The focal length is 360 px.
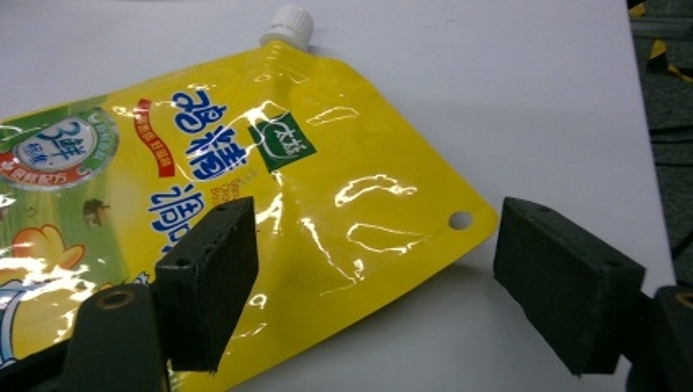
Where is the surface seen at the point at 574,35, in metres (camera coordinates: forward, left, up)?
(0.165, -0.108, 0.076)

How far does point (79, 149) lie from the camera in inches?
5.48

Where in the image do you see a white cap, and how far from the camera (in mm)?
(288, 23), 162 mm

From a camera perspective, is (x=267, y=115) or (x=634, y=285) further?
(x=267, y=115)

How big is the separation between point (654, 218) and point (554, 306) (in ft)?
0.25

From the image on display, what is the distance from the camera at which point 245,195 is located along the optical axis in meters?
0.13

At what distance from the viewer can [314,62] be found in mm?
158

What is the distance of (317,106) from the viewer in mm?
146

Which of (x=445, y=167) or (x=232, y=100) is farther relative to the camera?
(x=232, y=100)

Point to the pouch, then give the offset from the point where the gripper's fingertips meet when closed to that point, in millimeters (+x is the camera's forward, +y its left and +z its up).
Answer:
[245, 147], offset (27, 48, 27)

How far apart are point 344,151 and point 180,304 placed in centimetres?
8.3

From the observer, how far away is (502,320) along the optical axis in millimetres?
106

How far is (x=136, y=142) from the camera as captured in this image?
14.4cm

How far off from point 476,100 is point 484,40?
40 mm

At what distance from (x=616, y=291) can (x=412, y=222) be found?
5.8cm

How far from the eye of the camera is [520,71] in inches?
6.21

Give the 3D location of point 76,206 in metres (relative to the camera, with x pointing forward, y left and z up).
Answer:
(0.127, 0.097, -0.004)

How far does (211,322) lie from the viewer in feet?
0.22

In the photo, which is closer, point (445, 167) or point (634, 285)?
point (634, 285)
